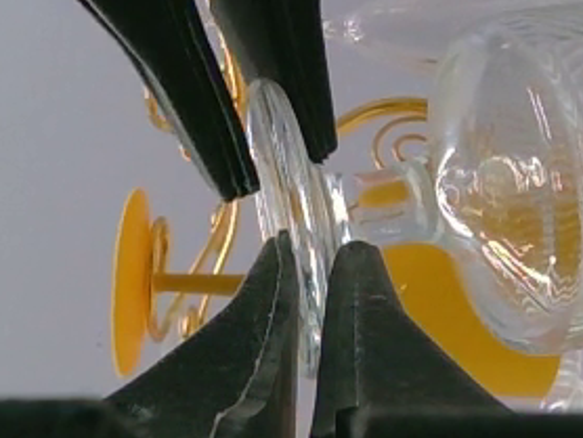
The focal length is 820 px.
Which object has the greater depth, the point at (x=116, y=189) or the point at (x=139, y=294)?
point at (x=116, y=189)
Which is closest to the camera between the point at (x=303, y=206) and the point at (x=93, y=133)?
point at (x=303, y=206)
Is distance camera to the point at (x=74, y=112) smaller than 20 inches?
no
